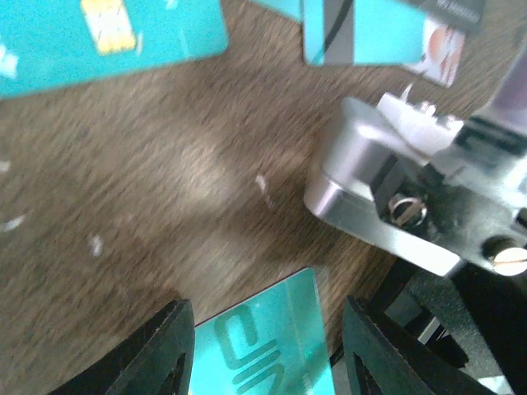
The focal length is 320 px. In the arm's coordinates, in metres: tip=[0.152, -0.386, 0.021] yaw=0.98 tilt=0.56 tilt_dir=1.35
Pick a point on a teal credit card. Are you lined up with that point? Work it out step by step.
Teal credit card: at (58, 43)
Where the gripper would land: (246, 295)
Gap right in the image ≈ -0.043 m
Gap up in the image ≈ 0.073 m
Image right, in the arm's axes = (cos(yaw), sin(yaw)) = (cos(0.98), sin(0.98)) = (0.557, 0.830)
Image up, in the arm's axes = (-sin(yaw), cos(yaw)) = (-0.830, 0.557)
Move = gap right · image right + gap up · image up = -0.043 · (0.557, 0.830) + 0.073 · (-0.830, 0.557) = (-0.085, 0.005) m
Goal = tip + move = (0.152, -0.386) + (-0.085, 0.005) = (0.067, -0.381) m
Distance to move = √((-0.085)² + 0.005²) = 0.085 m
Lined up (within 0.02 m)? 0.085 ≥ 0.02, so no
